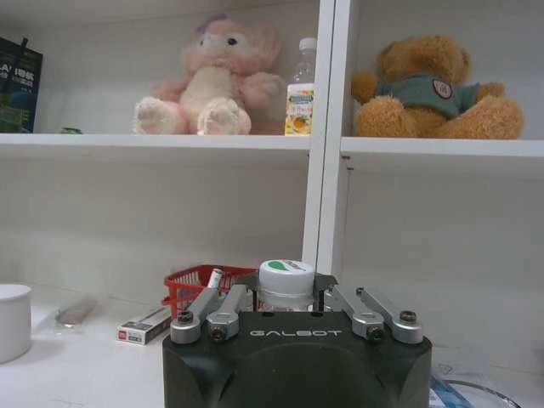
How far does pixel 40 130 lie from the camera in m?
0.865

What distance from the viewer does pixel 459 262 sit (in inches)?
23.29

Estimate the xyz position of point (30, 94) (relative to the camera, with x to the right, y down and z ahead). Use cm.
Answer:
(-61.4, -28.9, 85.2)

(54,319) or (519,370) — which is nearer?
(519,370)

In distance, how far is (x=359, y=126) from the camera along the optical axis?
432 millimetres

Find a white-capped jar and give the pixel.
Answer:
(286, 284)

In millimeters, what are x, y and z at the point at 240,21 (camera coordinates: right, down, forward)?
(-60, -397, 710)

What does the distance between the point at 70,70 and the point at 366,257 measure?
2.775 feet

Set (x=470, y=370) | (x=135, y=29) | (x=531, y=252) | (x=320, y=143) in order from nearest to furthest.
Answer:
(x=320, y=143) < (x=470, y=370) < (x=531, y=252) < (x=135, y=29)

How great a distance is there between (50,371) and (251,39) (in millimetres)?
623

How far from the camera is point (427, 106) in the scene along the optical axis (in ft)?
1.592

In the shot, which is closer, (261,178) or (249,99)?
(249,99)

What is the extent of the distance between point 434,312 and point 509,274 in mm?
140

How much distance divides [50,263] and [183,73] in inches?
23.41

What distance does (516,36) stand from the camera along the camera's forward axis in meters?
0.568

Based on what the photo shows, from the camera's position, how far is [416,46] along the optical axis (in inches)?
20.16

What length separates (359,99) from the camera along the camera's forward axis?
547mm

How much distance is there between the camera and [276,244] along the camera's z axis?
683 millimetres
